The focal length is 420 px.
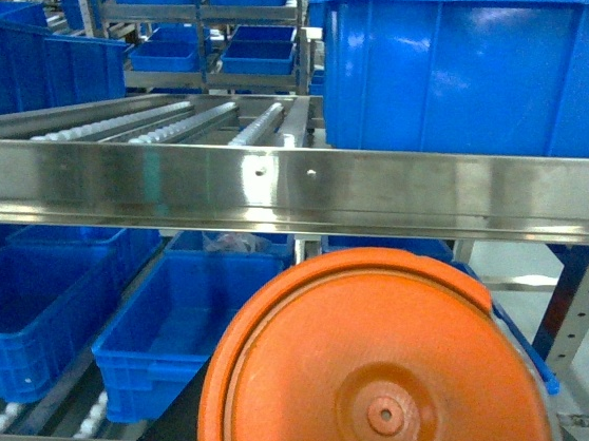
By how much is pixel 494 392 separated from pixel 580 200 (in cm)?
47.8

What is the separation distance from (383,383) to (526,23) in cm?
44.5

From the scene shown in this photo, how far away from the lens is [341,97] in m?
0.441

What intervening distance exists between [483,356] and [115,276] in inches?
46.90

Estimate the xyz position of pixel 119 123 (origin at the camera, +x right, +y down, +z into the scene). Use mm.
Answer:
(-352, -194, 861)

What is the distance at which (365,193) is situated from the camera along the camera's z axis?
18.14 inches

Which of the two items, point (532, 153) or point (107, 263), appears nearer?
point (532, 153)

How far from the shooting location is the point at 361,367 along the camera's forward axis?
0.236ft

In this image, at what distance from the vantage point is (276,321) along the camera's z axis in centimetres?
7.1

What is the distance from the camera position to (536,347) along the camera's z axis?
0.801 metres

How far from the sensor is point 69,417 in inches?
31.12

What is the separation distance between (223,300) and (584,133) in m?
0.903

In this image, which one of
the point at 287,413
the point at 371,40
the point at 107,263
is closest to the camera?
the point at 287,413

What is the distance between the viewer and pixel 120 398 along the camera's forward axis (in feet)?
2.475

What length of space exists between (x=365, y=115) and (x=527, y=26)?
6.61 inches

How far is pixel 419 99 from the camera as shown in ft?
1.435

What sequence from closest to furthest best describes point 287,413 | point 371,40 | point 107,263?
point 287,413, point 371,40, point 107,263

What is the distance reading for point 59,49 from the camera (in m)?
0.954

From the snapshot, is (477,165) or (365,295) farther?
(477,165)

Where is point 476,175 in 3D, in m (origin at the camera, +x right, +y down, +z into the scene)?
(0.191, -0.047, 0.447)

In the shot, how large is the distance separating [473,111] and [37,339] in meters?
0.833

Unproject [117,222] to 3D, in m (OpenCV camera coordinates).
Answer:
(-0.207, 0.002, 0.497)
